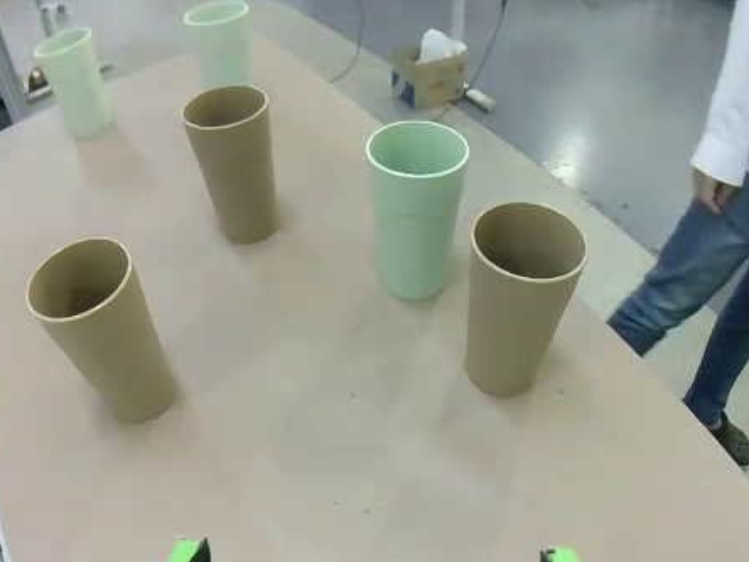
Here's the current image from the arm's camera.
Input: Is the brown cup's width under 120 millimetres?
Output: yes
